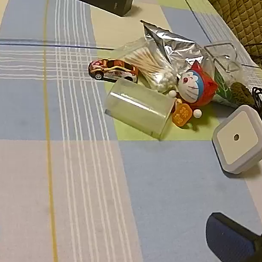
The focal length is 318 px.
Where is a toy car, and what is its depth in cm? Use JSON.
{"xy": [113, 69], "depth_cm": 39.7}
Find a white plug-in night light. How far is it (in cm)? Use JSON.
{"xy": [242, 144], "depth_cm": 32.5}
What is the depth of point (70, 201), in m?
0.285
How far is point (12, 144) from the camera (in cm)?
31.2
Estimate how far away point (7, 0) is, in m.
0.493
